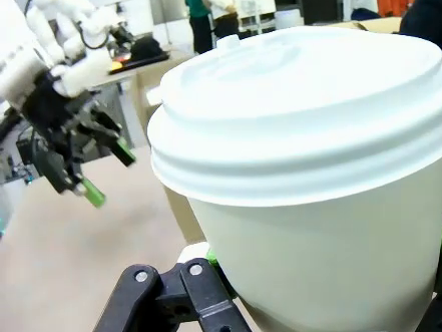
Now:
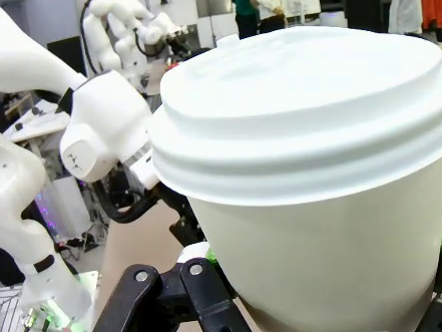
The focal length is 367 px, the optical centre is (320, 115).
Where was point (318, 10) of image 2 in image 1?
[272, 10]
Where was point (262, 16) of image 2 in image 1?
[214, 15]
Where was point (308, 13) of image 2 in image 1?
[262, 13]
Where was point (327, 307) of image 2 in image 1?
moved
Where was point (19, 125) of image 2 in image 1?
out of view
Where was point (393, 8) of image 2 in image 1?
out of view
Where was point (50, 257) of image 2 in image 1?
out of view
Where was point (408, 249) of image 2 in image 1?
on the gripper
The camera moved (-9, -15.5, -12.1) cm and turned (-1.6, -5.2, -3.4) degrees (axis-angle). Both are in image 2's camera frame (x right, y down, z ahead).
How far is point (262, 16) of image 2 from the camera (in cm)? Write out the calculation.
Same point in image 1: (214, 15)
Lens distortion: too large to triangulate
Depth by eye ≈ 425.0 cm
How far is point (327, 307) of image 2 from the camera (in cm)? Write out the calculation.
Same point in image 1: it moved, so can't triangulate
Depth by eye ≈ 8.3 cm
